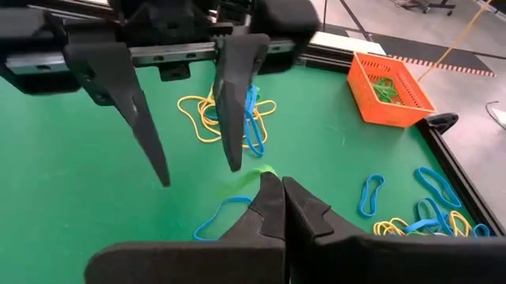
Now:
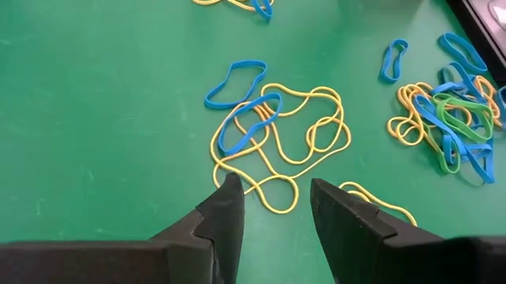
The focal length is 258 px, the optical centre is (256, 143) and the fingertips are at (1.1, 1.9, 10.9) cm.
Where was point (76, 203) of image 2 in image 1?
out of view
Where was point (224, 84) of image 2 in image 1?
[213, 220]
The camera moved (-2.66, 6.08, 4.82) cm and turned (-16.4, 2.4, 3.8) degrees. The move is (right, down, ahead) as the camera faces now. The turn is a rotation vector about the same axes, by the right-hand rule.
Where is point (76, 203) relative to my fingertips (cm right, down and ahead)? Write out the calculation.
In image 1: out of view, so can't triangulate
Estimated depth ≈ 17.5 cm
Right of the camera ≈ -12.4 cm
Down from the camera ≈ 4.2 cm
From the fingertips = (right, down, depth) - fingertips = (-12.4, 4.2, 17.5) - (1.1, 1.9, 10.9) = (-13.5, 2.3, 6.6) cm
Between the fingers? no
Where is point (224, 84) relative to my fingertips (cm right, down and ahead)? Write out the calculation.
In image 1: (213, 220)
Lens distortion: small
With the camera's turn undone = (213, 220) rotated by (16.4, -2.4, -3.8) degrees = (206, 147)
Disparity in y = 147 - 84 = 63 px
Pixels from centre = 147 - 143 = 4 px
Depth = (focal length · move down - pixels from centre · move ahead) / disparity = (258 · 6.08 - 4 · 4.82) / 63 = (1568.64 - 19.28) / 63 = 1549.36 / 63 = 24.6 cm
Right of the camera = (x - centre x) · depth / focal length = (224 - 256) · 24.6 / 258 = -3.1 cm
Down from the camera = (y - centre y) · depth / focal length = (84 - 143) · 24.6 / 258 = -5.6 cm
From the fingertips = (right, down, depth) - fingertips = (-3.1, -5.6, 24.6) - (1.1, 1.9, 10.9) = (-4.2, -7.5, 13.7) cm
Between the fingers? no
